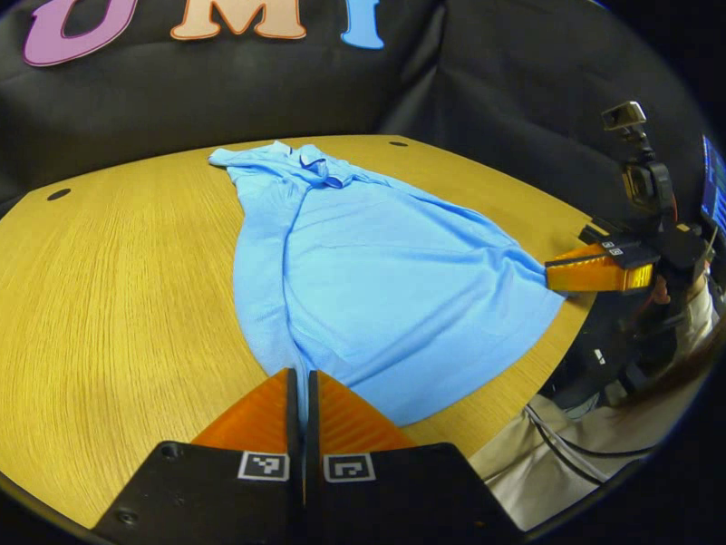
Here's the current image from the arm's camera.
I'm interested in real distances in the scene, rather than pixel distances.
<question>Kindly provide the distance between pixel (248, 360) and pixel (484, 189).</question>
<answer>524 mm.</answer>
<question>Need to know if pixel (187, 423) is further from the camera than pixel (248, 360). Return a boolean.</question>
<answer>False</answer>
<question>Checking: how far is pixel (241, 429) from my camera right now?</question>
<answer>83 mm.</answer>
<question>Calculate the distance from pixel (187, 423) to pixel (168, 185).</question>
<answer>399 mm.</answer>
<question>Which is further off, pixel (484, 189) or pixel (218, 238)?</question>
<answer>Pixel (484, 189).</answer>
